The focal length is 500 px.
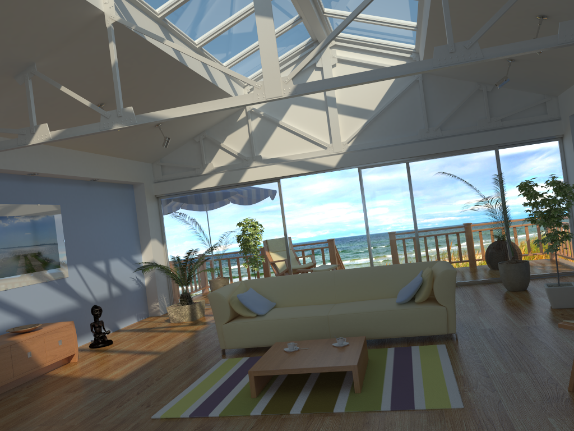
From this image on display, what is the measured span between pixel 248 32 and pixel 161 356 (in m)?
4.22

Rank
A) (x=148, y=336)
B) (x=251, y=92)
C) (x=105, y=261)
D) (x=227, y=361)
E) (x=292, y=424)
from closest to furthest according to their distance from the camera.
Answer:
1. (x=292, y=424)
2. (x=227, y=361)
3. (x=148, y=336)
4. (x=105, y=261)
5. (x=251, y=92)

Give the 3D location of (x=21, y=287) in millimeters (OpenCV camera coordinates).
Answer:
(-3004, 807, 5614)

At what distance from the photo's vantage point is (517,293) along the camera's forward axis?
6262 mm

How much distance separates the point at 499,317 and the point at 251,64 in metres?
4.97

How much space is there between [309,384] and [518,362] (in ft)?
5.15

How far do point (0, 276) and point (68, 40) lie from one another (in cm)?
266

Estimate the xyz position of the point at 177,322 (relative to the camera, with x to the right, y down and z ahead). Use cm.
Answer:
(-159, 157, 727)

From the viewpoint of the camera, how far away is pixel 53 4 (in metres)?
3.91

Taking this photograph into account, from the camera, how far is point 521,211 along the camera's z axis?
23.9 feet

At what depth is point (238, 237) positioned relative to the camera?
306 inches

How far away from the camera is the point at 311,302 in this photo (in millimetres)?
5400

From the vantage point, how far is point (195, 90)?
263 inches

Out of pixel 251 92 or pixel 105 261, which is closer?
pixel 105 261

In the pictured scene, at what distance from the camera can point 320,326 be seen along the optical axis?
474cm

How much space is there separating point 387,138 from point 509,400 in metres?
5.19

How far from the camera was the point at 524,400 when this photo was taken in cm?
301

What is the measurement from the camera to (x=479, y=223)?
24.2 feet

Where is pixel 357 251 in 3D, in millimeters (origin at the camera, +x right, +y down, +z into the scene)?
(2029, 1027, 14337)

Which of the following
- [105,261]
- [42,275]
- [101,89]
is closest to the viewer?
[101,89]

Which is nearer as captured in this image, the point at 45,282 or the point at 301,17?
the point at 45,282

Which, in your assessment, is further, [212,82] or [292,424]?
[212,82]

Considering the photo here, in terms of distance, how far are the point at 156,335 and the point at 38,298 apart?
1517 millimetres
